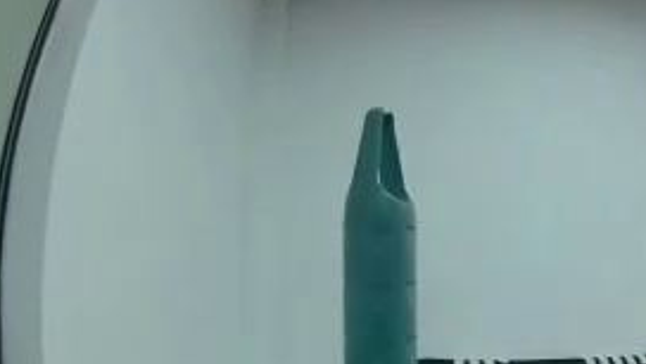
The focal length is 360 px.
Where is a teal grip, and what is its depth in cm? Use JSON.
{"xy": [381, 215], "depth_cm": 9.3}
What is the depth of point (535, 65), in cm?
164.6
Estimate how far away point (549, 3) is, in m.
1.67
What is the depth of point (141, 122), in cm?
105.3
